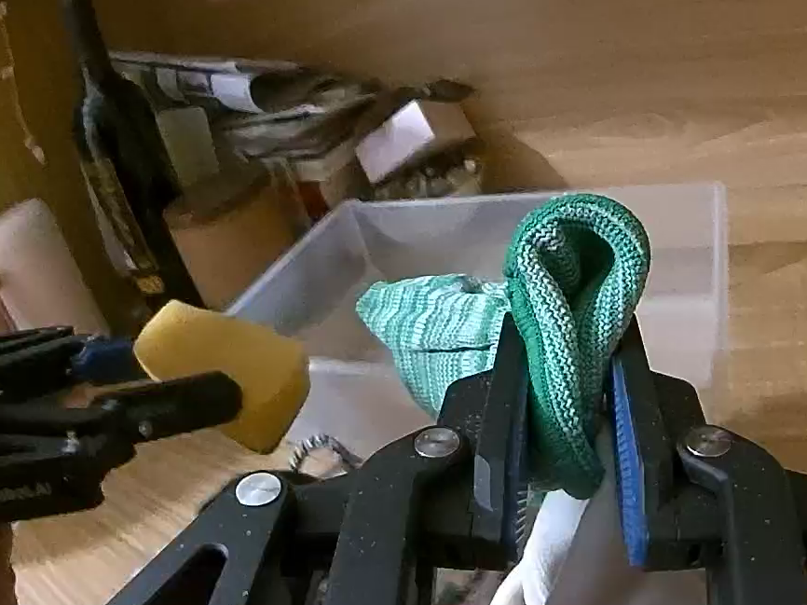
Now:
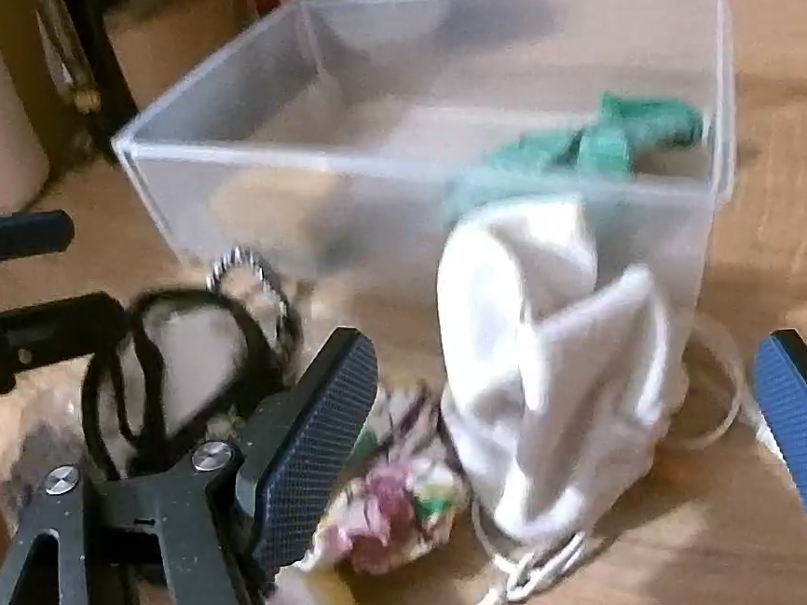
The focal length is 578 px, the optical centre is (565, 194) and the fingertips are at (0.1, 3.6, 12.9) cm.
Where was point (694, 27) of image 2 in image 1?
[694, 219]
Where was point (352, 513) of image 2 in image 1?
out of view
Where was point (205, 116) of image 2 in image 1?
[274, 317]
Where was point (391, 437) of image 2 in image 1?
[468, 587]
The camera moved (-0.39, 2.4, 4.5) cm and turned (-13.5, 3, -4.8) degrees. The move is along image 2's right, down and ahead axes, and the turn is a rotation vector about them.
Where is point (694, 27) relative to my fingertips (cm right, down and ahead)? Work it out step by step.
Match in image 1: (694, 219)
Lens distortion: too large to triangulate
Depth by eye: about 27.1 cm
Right of the camera: about 6.4 cm
Down from the camera: about -8.2 cm
Offset = (right, down, depth) - fingertips = (6.4, -8.2, 27.1) - (0.1, 3.6, 12.9) = (6.3, -11.8, 14.2) cm
Would closing now pinch that exact spot? no
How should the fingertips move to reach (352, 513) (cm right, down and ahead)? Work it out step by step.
Match in image 1: out of view, so can't triangulate
Depth by eye: about 12.7 cm
Right of the camera: about -5.6 cm
Down from the camera: about 8.4 cm
Offset = (right, down, depth) - fingertips = (-5.6, 8.4, 12.7) - (0.1, 3.6, 12.9) = (-5.7, 4.8, -0.2) cm
Would closing now pinch that exact spot? no
